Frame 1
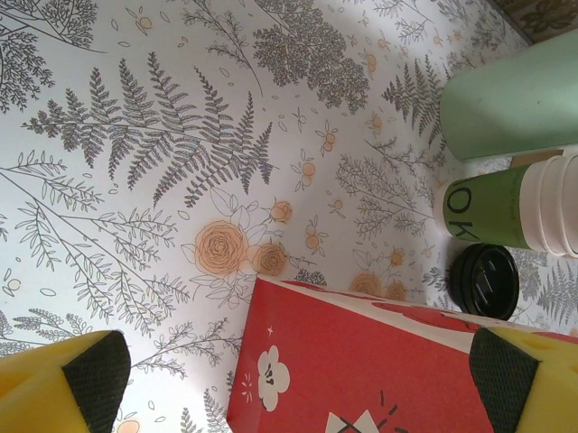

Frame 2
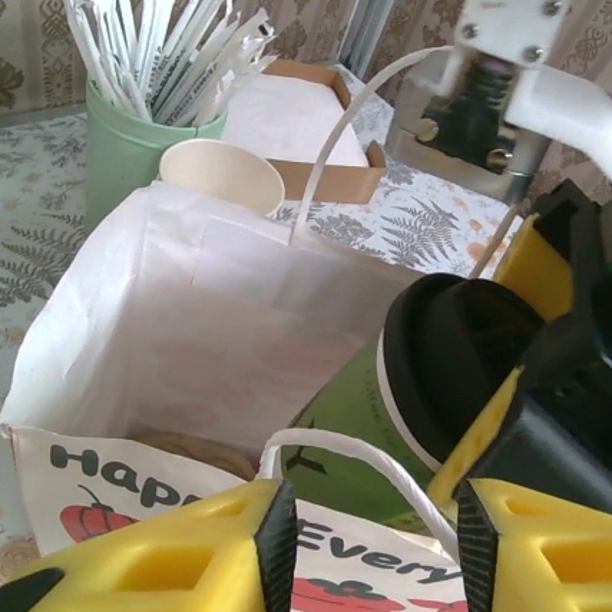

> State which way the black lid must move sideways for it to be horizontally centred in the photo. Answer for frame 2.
Left.
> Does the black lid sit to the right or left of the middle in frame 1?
Right.
